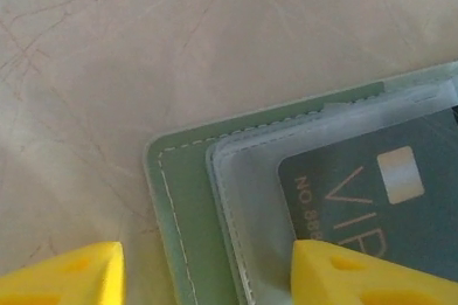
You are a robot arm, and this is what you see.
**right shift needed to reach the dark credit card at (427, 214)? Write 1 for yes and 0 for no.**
1

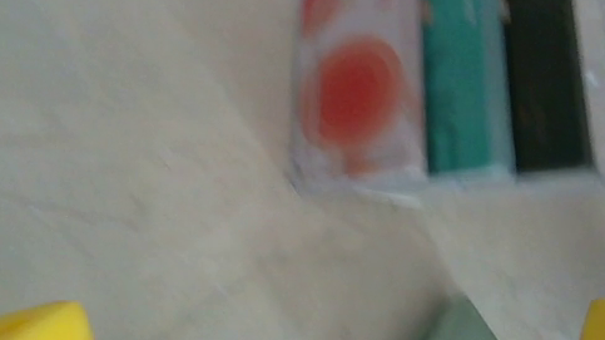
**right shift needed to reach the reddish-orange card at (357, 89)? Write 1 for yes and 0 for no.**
1

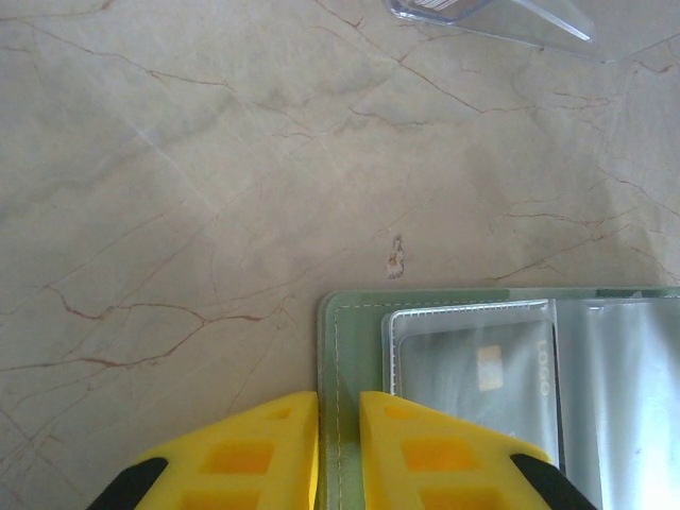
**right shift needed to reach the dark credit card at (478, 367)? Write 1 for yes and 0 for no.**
1

